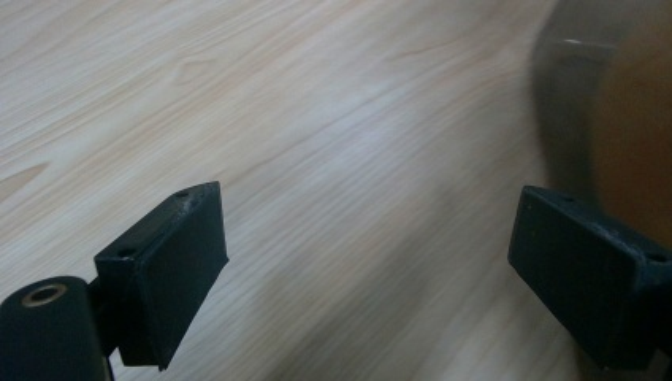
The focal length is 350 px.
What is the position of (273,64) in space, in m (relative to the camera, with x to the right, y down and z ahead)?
(-0.031, -0.063, 0.170)

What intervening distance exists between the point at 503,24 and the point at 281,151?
14.5 cm

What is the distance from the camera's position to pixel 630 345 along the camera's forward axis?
6.6 centimetres

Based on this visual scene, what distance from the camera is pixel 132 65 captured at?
166 millimetres

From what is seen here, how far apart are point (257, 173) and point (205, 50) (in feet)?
0.250

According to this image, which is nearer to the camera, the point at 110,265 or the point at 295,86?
the point at 110,265

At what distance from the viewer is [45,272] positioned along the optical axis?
0.125 m

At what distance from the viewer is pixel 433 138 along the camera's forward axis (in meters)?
0.157

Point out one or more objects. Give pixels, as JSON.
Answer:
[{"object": "clear grey plastic storage box", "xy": [565, 103]}]

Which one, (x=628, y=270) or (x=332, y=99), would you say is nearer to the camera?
(x=628, y=270)

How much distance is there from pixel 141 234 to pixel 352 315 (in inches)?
3.14

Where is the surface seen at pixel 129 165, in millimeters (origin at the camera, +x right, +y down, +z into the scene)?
(-87, -11, 144)

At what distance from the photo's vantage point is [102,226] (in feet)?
0.436

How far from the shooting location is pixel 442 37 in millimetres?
184

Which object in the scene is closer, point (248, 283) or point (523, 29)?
point (248, 283)

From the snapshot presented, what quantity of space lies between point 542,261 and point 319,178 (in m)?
0.087

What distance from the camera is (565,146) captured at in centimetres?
15.9

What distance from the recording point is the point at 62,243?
129 millimetres
